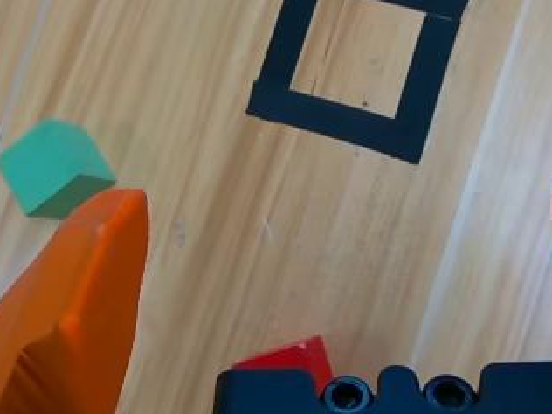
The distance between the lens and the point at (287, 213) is 38.4 cm.
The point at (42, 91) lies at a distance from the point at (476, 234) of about 27.7 cm.
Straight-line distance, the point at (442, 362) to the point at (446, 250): 5.7 cm.
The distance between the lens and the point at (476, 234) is 35.5 cm.
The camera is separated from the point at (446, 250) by 35.8 cm.
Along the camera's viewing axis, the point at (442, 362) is 35.5 cm out.
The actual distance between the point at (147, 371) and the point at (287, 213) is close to 12.1 cm.
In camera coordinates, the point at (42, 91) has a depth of 43.5 cm.
